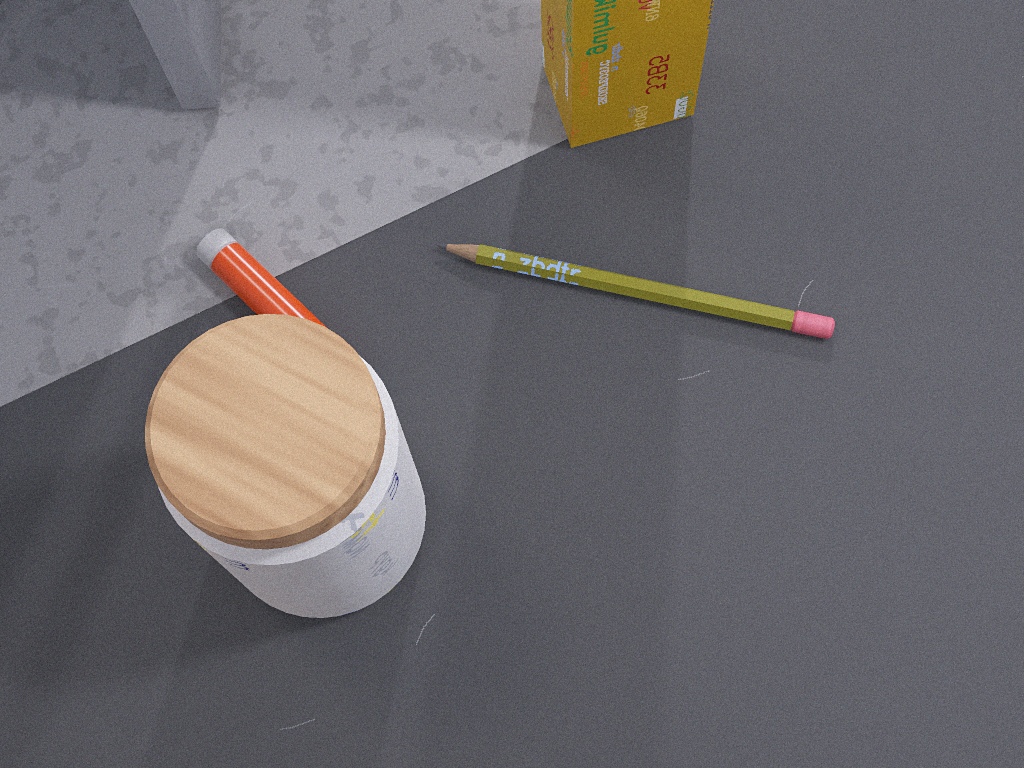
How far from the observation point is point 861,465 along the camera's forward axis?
18.29 inches

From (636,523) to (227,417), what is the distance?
156 mm

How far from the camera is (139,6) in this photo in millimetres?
453

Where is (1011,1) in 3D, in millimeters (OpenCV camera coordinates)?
(187, -143, 522)

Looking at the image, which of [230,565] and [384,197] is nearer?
[230,565]

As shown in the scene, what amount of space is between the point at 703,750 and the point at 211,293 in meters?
0.23

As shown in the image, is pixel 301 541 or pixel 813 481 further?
pixel 813 481

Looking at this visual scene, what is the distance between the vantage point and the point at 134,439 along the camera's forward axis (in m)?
0.48

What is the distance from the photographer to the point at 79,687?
1.471 ft

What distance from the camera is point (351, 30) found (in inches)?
20.71

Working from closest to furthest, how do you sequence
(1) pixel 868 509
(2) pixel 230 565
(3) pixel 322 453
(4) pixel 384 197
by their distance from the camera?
(3) pixel 322 453, (2) pixel 230 565, (1) pixel 868 509, (4) pixel 384 197

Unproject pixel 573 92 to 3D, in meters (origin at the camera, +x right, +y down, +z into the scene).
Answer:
(0.021, -0.098, 0.470)

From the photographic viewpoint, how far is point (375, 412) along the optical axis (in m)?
0.36

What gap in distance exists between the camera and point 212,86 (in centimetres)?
50.2

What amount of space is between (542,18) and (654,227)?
3.27 inches

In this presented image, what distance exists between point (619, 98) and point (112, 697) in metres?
0.26

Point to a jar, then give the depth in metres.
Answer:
(287,464), 0.358 metres

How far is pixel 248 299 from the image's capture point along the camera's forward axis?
1.573 ft
